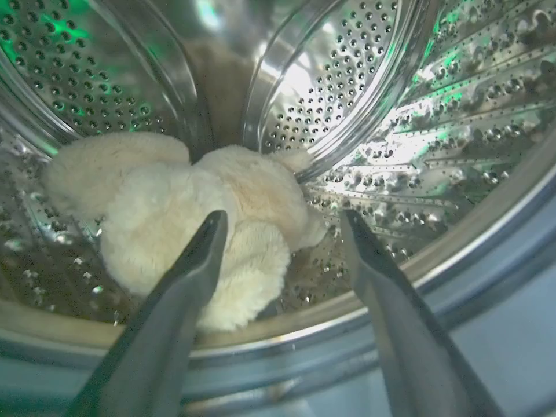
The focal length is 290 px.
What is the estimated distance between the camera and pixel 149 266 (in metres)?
0.191

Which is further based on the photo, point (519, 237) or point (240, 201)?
point (240, 201)

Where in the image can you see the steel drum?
(330, 69)

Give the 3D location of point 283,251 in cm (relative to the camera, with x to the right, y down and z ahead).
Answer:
(0.3, 3.4, 21.9)

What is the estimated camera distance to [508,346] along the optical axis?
0.457 feet

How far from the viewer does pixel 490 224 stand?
6.66 inches

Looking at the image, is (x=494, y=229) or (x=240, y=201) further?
(x=240, y=201)

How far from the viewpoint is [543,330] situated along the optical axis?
13.2cm

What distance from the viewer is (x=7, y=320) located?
117 mm

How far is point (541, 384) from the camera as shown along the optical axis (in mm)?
123

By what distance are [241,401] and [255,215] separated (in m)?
0.124

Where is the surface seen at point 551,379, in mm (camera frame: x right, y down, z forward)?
(129, 81, 122)

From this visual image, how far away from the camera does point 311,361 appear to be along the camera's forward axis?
0.572ft

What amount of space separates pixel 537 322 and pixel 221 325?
7.04 inches

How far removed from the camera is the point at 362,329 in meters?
0.182

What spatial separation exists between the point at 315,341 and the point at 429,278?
85mm

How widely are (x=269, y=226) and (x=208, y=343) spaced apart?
0.300ft

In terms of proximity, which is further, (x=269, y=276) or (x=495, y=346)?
(x=269, y=276)
